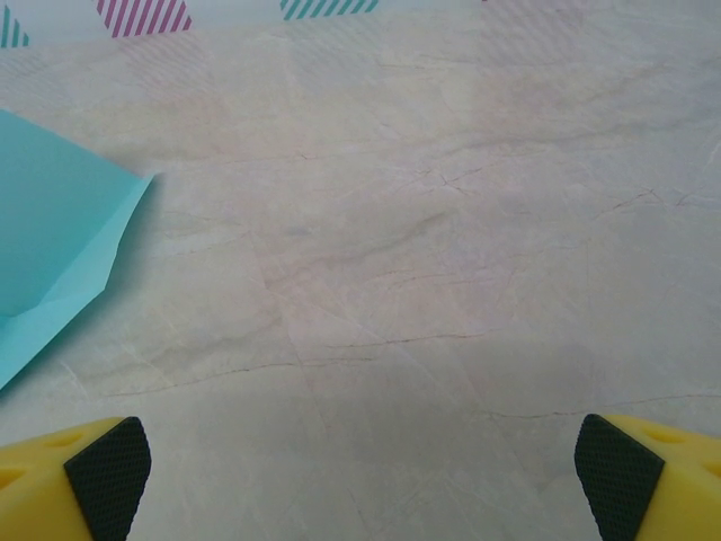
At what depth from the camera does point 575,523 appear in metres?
0.136

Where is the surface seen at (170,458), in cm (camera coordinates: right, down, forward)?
(-6.9, 7.0, 16.5)

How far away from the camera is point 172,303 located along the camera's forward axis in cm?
21.0

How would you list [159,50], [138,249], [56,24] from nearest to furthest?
[138,249], [159,50], [56,24]

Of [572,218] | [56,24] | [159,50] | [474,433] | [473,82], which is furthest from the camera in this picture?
[56,24]

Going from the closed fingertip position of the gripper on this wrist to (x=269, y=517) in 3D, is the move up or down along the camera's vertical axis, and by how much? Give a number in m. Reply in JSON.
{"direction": "down", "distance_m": 0.048}

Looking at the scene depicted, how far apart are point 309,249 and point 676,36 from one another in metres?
0.292

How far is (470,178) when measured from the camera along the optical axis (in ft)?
0.778

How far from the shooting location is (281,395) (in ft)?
0.574

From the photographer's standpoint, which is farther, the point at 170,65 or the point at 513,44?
the point at 170,65

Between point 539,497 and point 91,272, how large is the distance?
0.726 feet

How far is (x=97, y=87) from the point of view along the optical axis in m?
0.359

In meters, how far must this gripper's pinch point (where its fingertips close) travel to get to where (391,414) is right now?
0.075

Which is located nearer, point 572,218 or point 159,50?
point 572,218

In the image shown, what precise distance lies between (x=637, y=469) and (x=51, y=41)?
0.560m

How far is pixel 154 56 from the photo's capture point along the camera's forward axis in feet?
1.246

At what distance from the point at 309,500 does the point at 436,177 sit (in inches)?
6.65

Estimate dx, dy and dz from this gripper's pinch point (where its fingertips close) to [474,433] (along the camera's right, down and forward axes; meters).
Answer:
(0.041, 0.022, 0.064)

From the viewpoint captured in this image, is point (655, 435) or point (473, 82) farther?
point (473, 82)

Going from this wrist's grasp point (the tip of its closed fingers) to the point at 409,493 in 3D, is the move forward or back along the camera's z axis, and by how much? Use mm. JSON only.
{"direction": "forward", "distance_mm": 55}

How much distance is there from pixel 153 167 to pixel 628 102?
0.960ft

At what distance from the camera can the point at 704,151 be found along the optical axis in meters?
0.227

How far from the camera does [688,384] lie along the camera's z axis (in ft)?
0.516

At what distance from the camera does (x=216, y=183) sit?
0.859 ft

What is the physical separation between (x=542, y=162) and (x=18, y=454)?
0.801ft

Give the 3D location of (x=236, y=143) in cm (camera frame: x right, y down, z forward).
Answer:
(-7.7, -8.3, 28.4)

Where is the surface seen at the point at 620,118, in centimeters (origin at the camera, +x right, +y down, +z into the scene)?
(15.2, -8.8, 25.2)
